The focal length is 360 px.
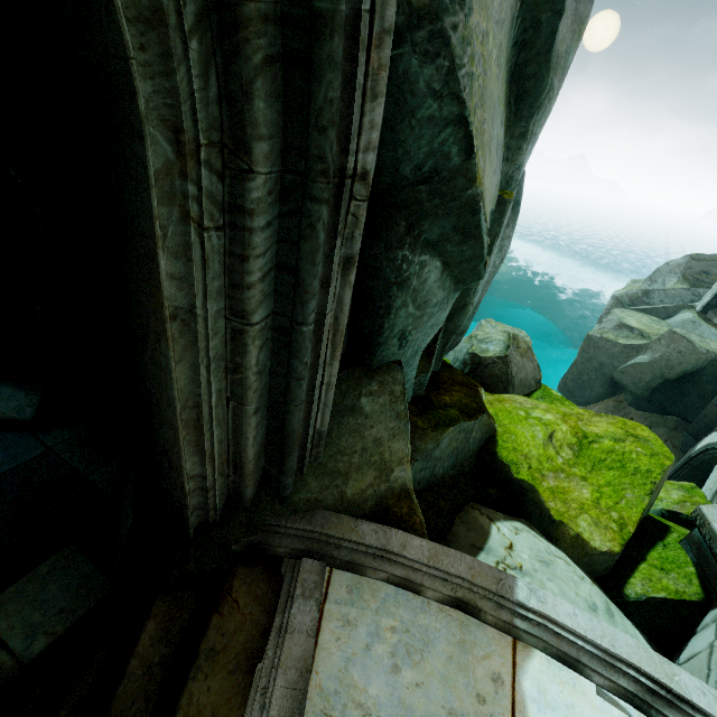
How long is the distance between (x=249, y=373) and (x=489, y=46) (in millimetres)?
2723

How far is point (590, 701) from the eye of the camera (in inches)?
110

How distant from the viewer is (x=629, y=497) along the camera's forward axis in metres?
5.25

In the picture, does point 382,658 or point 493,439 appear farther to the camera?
point 493,439

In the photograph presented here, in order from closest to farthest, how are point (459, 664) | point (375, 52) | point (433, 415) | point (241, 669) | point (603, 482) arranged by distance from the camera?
1. point (375, 52)
2. point (241, 669)
3. point (459, 664)
4. point (433, 415)
5. point (603, 482)

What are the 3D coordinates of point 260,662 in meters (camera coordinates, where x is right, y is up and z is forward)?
(-0.75, -2.32, 2.73)

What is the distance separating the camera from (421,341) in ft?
13.1

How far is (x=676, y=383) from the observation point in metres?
12.4

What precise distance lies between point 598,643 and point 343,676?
84.6 inches

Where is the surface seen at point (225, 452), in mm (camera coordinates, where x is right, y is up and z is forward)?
(-1098, -774, 2965)

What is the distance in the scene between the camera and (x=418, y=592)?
3234 mm

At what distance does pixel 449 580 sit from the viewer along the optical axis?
3.28m

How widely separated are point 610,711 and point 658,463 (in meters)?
4.02

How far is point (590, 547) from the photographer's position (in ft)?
15.5

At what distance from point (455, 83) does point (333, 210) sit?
973 mm

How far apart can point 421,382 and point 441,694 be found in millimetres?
3379

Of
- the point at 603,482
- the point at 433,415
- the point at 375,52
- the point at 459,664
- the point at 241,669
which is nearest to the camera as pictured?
the point at 375,52

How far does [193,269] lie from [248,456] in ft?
5.33

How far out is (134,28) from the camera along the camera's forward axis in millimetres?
1411

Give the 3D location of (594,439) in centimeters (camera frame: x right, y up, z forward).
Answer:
(387, -133, 588)

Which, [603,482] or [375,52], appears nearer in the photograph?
[375,52]

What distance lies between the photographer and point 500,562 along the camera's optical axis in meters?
4.16
